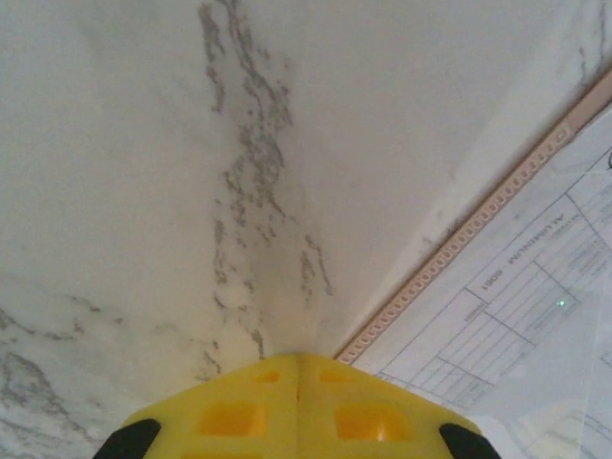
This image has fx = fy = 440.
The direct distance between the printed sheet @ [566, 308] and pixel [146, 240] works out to 10.1 centimeters.
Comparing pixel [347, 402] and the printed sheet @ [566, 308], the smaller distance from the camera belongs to pixel [347, 402].
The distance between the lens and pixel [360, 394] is 7.2 centimeters.
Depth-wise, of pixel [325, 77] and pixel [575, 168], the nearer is pixel [325, 77].
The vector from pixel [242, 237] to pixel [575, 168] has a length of 6.6 centimeters.
